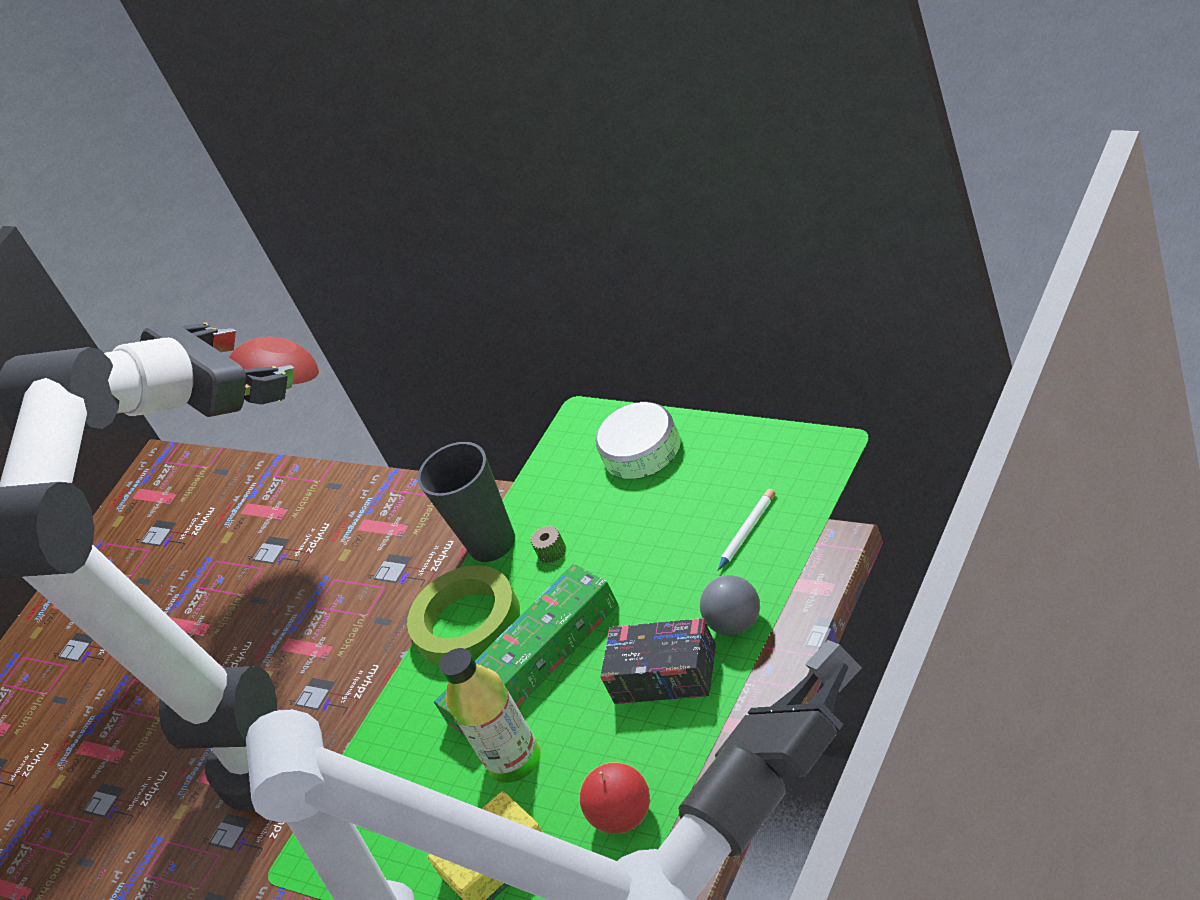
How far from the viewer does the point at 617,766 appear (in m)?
1.71

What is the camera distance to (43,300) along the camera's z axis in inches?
86.87

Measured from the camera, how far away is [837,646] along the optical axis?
4.970 feet

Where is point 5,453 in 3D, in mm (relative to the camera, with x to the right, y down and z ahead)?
(-658, 4, 2179)

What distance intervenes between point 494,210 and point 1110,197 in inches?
40.61

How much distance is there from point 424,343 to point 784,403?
50.4 cm

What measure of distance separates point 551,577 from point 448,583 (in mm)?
105

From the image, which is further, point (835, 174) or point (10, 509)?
point (835, 174)

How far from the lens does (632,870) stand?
1.43 m

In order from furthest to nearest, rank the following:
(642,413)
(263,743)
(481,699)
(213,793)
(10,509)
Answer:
(642,413), (213,793), (481,699), (10,509), (263,743)

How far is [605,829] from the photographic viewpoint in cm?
170.3

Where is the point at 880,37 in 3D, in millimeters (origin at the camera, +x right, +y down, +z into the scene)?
(265, -389, 1858)

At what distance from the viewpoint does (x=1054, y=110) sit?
12.435 ft

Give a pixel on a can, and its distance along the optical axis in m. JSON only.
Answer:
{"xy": [637, 440], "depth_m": 2.028}

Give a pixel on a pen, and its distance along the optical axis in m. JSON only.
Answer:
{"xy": [746, 528], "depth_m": 1.926}

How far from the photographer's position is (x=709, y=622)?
182.1cm

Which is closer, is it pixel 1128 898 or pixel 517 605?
pixel 1128 898

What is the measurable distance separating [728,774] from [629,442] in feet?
2.06

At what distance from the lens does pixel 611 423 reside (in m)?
2.06
